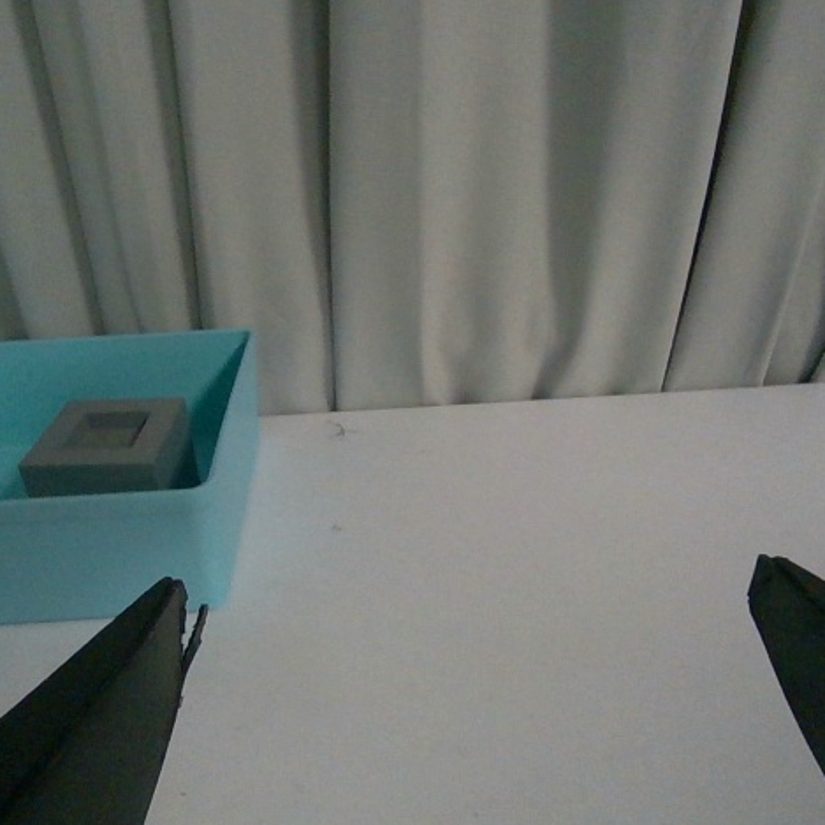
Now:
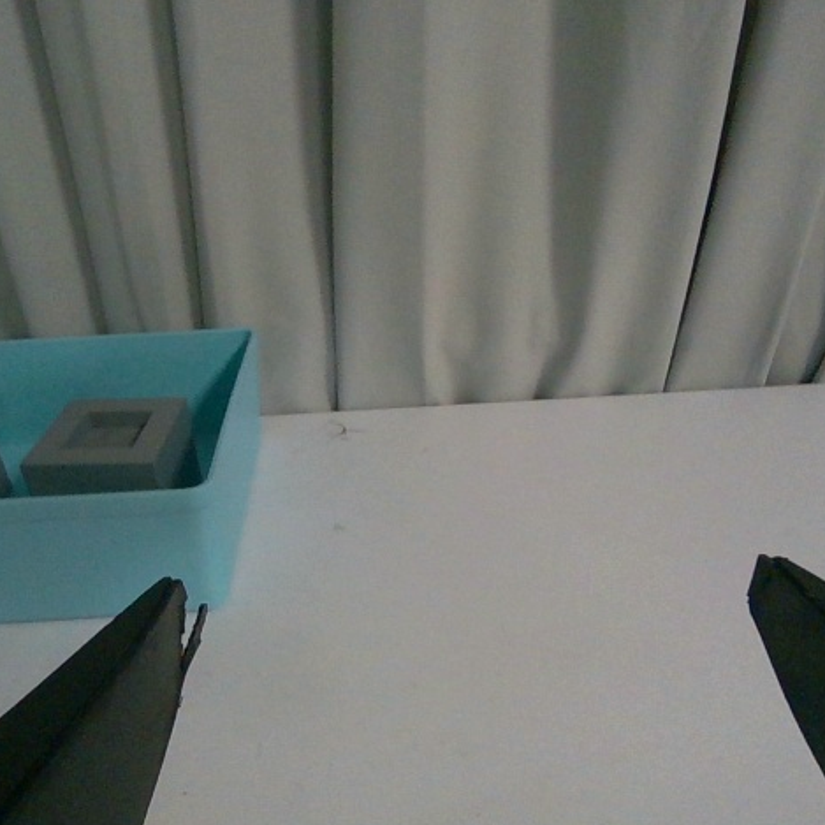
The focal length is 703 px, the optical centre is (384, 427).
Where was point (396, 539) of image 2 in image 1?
[395, 539]
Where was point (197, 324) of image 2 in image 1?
[195, 325]
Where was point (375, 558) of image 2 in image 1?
[374, 558]
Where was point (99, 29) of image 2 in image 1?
[96, 29]
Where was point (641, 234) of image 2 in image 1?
[639, 234]
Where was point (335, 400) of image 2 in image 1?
[333, 400]
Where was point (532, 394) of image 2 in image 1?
[530, 394]
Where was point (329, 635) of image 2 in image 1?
[328, 636]
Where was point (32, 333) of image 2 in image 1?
[30, 334]
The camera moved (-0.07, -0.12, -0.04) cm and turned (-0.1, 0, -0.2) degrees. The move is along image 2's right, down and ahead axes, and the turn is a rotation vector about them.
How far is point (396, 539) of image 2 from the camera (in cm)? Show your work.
Same point in image 1: (395, 539)
Lens distortion: small
Without the rotation = (395, 539) rotated by (0.1, 0, 0.2) degrees = (395, 538)
Disparity in x = 395 - 396 = -1 px, too small to triangulate
Depth ≈ 52.0 cm
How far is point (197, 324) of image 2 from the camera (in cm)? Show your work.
Same point in image 1: (195, 325)
Lens distortion: small
Without the rotation = (195, 325) rotated by (0.1, 0, 0.2) degrees = (195, 323)
Disparity in x = 195 - 197 = -2 px, too small to triangulate
Depth ≈ 63.0 cm
